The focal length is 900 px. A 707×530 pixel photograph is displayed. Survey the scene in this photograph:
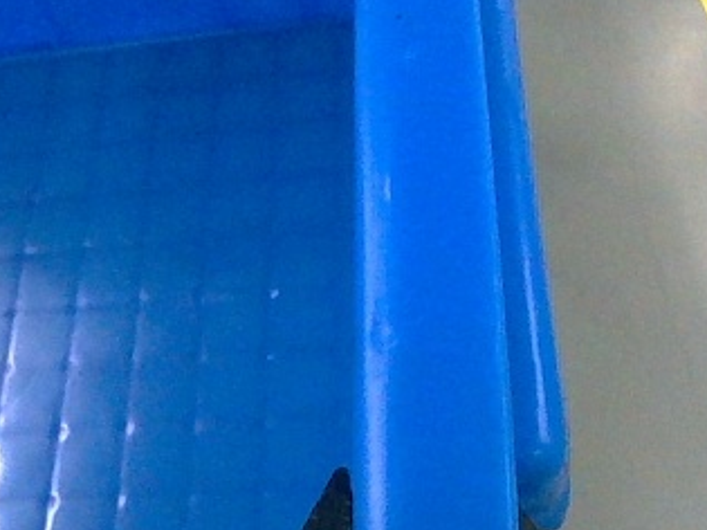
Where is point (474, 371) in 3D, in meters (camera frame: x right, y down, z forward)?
(0.012, 0.011, 0.090)

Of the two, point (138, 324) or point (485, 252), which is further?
point (138, 324)

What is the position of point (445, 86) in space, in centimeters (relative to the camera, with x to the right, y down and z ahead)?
(1.1, -2.1, 10.7)

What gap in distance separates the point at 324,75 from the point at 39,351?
0.13 meters

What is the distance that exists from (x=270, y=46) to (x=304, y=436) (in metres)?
0.14

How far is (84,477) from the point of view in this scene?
25.8cm

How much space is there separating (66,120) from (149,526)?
0.15 metres

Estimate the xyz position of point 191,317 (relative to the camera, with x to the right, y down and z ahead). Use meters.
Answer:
(-0.051, 0.017, 0.281)

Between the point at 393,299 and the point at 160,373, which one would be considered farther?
the point at 160,373

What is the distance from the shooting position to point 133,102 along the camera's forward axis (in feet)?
1.02

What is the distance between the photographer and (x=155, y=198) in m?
0.30

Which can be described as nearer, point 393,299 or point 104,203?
point 393,299

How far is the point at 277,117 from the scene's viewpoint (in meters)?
0.30

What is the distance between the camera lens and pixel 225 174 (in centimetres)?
29.6

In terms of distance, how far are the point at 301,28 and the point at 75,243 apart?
10.7 centimetres

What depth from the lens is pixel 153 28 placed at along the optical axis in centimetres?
31.8

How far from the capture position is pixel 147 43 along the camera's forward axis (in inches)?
12.55

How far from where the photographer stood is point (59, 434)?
10.43 inches

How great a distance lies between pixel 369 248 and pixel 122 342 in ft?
0.65

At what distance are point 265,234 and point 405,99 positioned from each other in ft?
0.60

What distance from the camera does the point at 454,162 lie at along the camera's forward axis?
0.333ft
